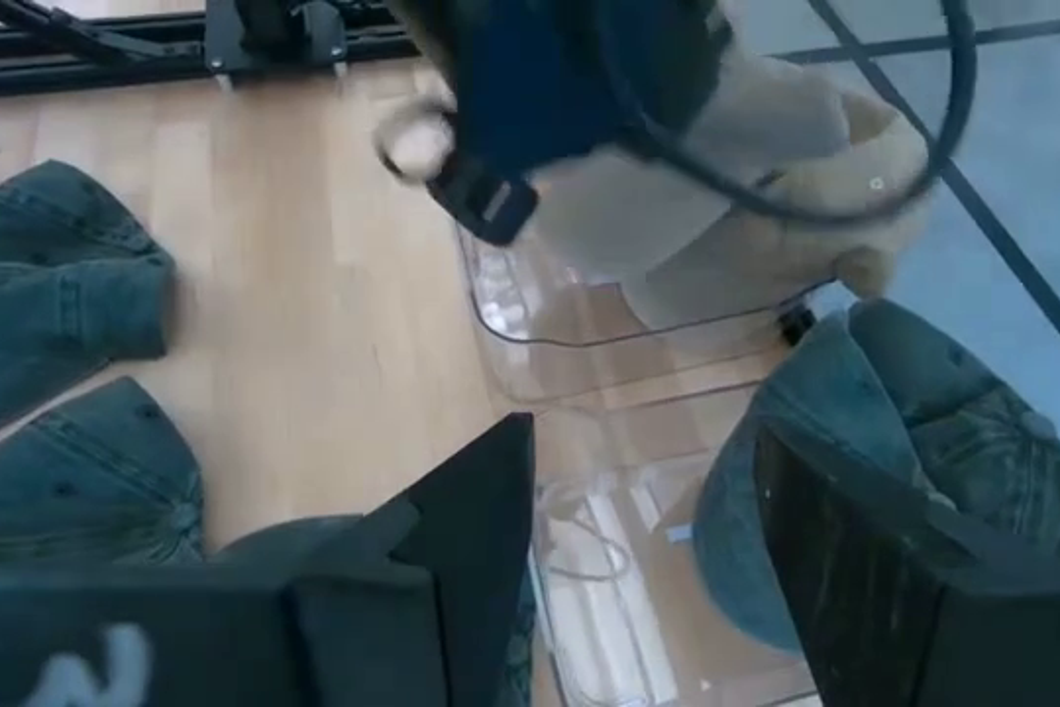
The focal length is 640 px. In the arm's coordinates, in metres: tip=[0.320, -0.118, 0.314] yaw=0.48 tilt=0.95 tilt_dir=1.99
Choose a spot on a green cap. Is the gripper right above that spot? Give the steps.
Green cap: at (915, 462)
Where the gripper would land: (551, 685)
Gap right in the picture ~ 0.170 m
Gap up in the picture ~ 0.085 m
Picture right, in the arm's axes = (cos(yaw), sin(yaw)) = (cos(0.48), sin(0.48)) = (0.887, 0.462)
Picture up, in the arm's axes = (-sin(yaw), cos(yaw)) = (-0.462, 0.887)
Move = gap right * picture right + gap up * picture up = 0.170 * (0.887, 0.462) + 0.085 * (-0.462, 0.887) = (0.112, 0.154) m
Target = tip + move = (0.320, -0.118) + (0.112, 0.154) = (0.432, 0.036) m
Length of the move = sqrt(0.112**2 + 0.154**2) = 0.190 m
Lined up (within 0.02 m)? 0.190 >= 0.02, so no
